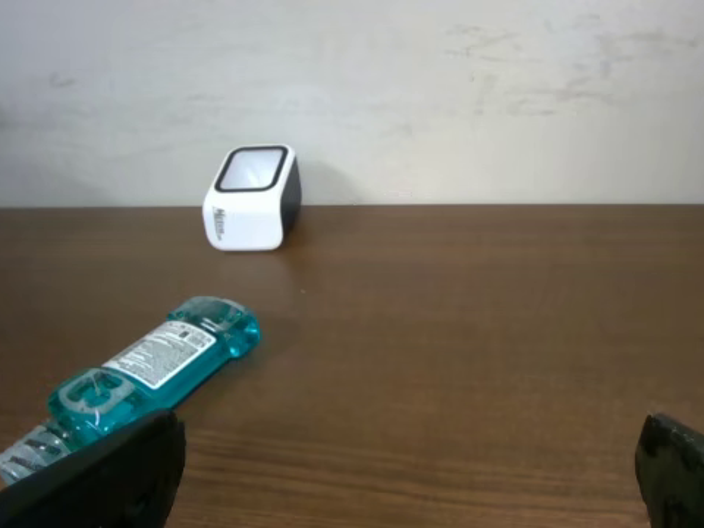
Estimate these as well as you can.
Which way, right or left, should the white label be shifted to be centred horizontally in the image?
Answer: right
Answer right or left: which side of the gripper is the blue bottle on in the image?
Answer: left
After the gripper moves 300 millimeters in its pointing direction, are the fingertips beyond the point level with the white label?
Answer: yes
